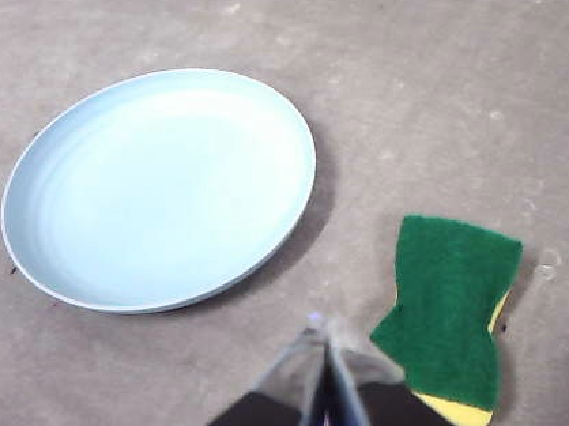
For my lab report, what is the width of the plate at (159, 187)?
It's about 19.8 centimeters across.
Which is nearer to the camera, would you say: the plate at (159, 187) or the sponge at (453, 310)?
It's the sponge.
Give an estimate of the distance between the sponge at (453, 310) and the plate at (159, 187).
Close to 21.7 centimeters.
